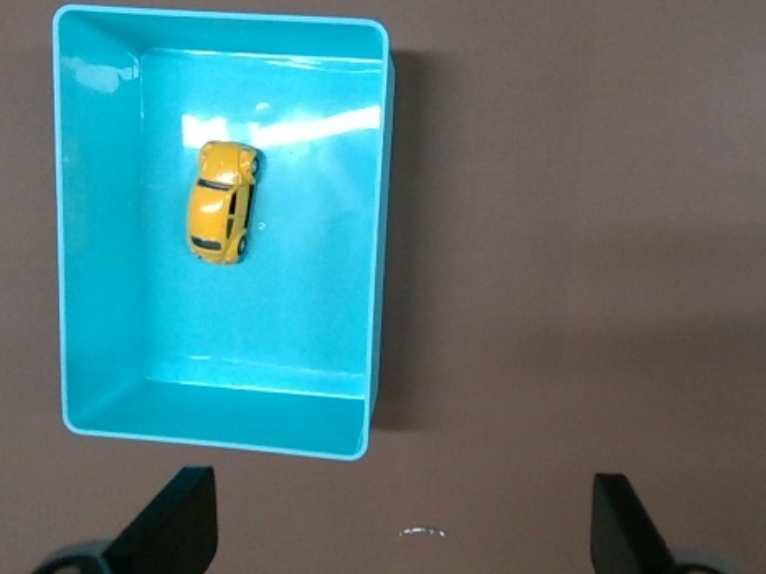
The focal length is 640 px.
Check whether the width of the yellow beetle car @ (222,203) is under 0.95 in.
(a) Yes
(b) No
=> b
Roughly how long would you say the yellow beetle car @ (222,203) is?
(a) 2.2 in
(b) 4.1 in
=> b
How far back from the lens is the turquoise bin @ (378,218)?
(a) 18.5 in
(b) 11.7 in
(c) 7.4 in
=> a
